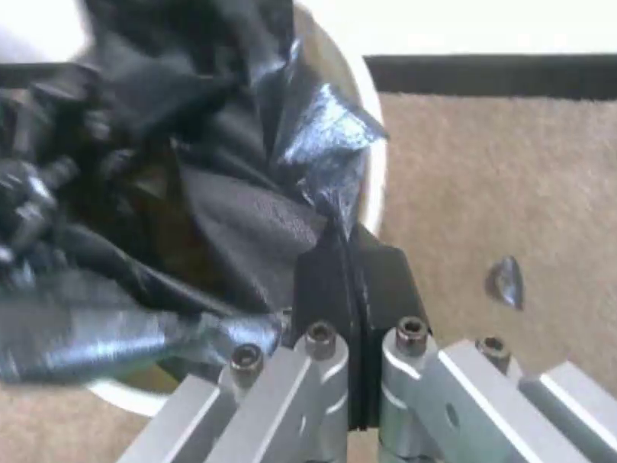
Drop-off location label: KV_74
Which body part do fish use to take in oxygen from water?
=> Most fish use their gills to take in oxygen from water.
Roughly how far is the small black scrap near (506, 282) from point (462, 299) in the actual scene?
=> 54 mm
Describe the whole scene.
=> A metal gripper with dark fingertips is pinching part of a shiny black plastic bag. The bag lies in and over a round container with a white rim, which stands on a tan carpeted floor. A small dark, shiny scrap lies on the carpet to the right, and a dark strip runs along the floor's edge near the top.
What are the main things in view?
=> Gripper, black plastic bag, round white-rimmed container, small dark scrap, carpet
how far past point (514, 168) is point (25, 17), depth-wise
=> 208 mm
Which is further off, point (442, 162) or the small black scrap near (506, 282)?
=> point (442, 162)
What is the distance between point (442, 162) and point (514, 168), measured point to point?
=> 91 mm
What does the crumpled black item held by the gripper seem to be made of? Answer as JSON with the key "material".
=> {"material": "plastic"}
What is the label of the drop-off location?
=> KV_74
